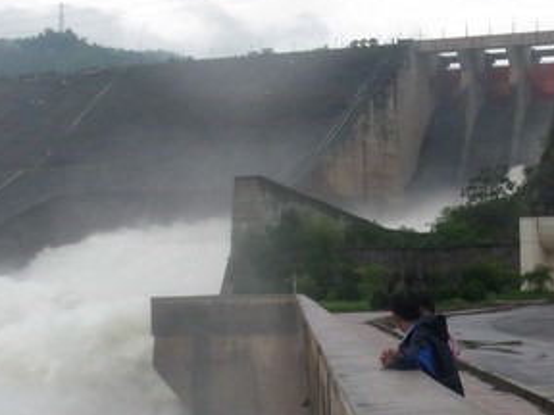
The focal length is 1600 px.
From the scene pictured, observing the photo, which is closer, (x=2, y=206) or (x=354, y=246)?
(x=354, y=246)

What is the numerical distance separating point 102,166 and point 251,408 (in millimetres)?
56825

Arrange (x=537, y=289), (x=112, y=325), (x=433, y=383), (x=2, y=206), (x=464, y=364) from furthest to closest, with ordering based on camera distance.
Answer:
(x=2, y=206) → (x=537, y=289) → (x=112, y=325) → (x=464, y=364) → (x=433, y=383)

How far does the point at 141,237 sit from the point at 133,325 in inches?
1534

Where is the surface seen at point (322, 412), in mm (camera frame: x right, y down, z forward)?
(331, 1503, 11756)

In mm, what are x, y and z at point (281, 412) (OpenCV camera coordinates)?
(59, 2551, 19931)

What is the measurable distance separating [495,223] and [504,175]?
9308 mm

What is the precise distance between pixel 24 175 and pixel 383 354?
68.4m

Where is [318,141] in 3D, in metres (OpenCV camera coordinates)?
(1.98, -3.19, 77.12)

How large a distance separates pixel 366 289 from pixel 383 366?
3706 centimetres

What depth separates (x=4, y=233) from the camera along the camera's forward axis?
67728 mm

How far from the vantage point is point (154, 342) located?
22101 millimetres

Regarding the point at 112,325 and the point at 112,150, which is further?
the point at 112,150

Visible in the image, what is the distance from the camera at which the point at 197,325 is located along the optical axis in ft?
70.0

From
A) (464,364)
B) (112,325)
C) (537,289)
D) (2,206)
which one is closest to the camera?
(464,364)

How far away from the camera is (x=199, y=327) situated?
70.0 feet

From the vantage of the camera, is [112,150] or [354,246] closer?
[354,246]

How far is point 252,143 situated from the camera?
7840 centimetres

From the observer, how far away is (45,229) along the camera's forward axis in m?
67.6

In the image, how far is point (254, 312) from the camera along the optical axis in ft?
68.8

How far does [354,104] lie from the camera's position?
7926 cm

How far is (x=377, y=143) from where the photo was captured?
3082 inches

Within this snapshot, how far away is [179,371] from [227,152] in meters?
55.8
